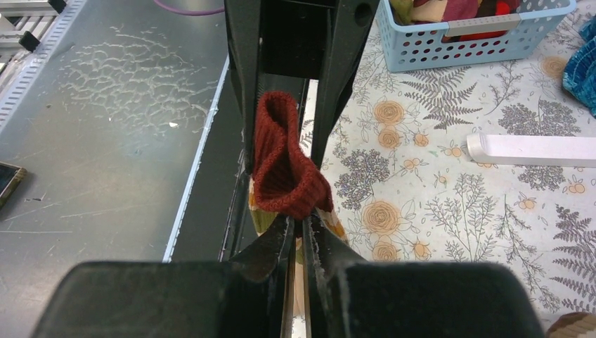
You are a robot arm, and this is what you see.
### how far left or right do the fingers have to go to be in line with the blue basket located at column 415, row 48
14.8 cm right.

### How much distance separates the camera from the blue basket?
39.1 cm.

